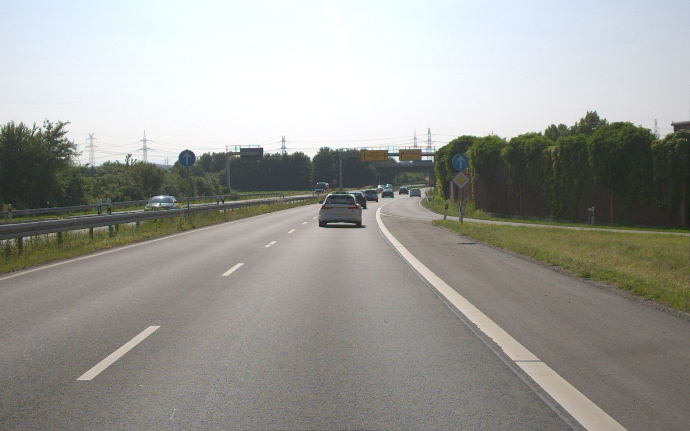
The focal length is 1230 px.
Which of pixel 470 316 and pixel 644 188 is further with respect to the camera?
pixel 644 188

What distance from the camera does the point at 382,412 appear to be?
8437mm

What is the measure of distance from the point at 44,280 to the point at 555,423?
1333cm

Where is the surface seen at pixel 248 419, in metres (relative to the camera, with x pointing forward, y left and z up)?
(8.22, 0.63, -1.38)

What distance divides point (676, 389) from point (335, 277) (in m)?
11.9

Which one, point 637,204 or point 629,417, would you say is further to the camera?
point 637,204

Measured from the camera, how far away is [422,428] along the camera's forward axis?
788 centimetres

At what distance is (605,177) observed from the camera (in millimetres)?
65739

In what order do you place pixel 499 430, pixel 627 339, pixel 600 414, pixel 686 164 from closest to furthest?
pixel 499 430, pixel 600 414, pixel 627 339, pixel 686 164

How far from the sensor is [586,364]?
1094 cm

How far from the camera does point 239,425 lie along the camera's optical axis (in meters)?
8.00

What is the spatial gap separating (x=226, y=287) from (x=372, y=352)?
7.77 m

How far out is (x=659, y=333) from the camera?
13.3 meters

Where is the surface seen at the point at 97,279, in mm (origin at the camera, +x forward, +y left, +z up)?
(20225, 4024, -1119)

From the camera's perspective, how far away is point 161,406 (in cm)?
868

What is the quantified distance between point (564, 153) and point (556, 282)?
50.7 metres

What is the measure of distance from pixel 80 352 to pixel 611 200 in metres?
56.6

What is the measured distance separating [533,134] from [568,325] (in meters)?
62.8

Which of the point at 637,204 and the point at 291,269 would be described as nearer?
the point at 291,269

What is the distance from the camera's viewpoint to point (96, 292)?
58.4 feet

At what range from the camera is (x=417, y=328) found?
1366 centimetres

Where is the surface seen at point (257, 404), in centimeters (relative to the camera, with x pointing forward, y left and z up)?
(868, 60, -135)

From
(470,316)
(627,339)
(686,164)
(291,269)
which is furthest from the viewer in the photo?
(686,164)
